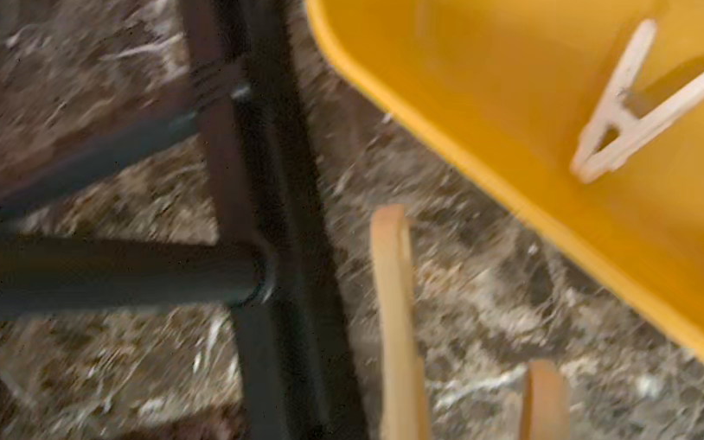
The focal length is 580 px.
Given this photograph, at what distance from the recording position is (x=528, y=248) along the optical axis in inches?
8.77

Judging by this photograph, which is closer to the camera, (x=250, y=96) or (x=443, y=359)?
(x=443, y=359)

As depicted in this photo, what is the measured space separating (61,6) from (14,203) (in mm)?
110

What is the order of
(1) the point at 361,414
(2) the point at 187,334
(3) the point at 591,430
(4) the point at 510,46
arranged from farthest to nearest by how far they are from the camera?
(2) the point at 187,334 → (1) the point at 361,414 → (4) the point at 510,46 → (3) the point at 591,430

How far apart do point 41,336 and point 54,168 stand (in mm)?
89

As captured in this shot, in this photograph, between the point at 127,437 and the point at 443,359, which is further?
the point at 127,437

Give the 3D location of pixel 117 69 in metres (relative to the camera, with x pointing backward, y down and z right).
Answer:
(-0.344, -0.078, -0.123)

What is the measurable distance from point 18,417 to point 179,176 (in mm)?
165

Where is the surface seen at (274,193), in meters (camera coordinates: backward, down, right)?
(-0.257, -0.011, -0.030)

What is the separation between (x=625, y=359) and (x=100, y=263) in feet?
0.577

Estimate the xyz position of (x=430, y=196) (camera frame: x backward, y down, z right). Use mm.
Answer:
(-247, -9, 35)

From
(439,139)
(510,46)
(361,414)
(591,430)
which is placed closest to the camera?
(439,139)

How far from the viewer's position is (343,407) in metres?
0.248

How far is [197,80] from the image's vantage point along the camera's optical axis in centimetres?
27.0

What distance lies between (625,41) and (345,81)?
0.127 metres

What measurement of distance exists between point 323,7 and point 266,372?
0.426 ft

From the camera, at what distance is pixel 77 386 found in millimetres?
351

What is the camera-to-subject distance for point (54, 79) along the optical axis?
14.74 inches

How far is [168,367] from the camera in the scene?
1.037ft

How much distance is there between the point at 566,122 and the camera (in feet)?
0.705

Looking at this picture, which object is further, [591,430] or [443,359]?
[443,359]

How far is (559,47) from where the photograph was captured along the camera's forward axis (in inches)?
8.62

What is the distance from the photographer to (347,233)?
268 mm
